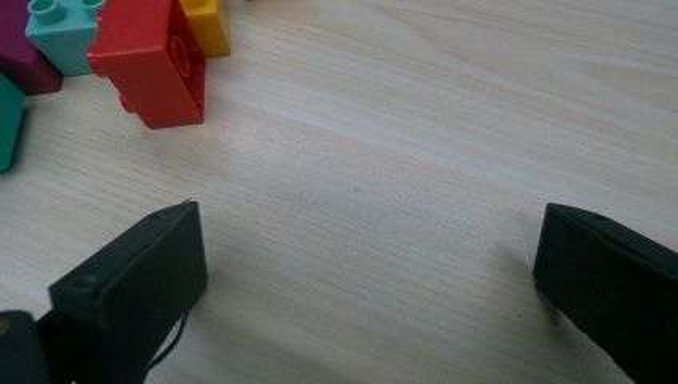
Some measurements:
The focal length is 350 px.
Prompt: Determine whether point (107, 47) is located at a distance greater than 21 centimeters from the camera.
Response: no

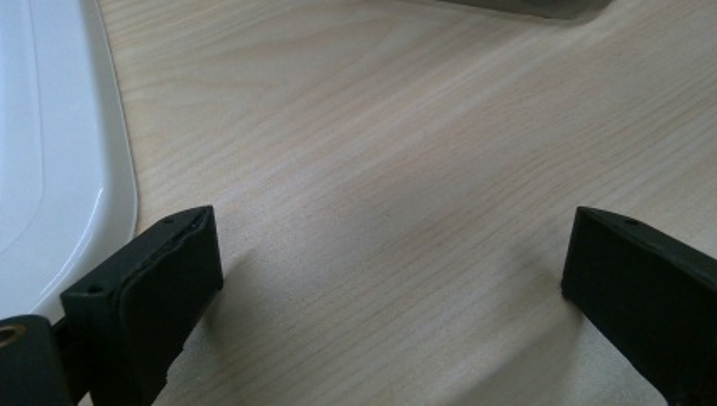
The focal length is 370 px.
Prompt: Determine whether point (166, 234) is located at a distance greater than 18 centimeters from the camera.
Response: no

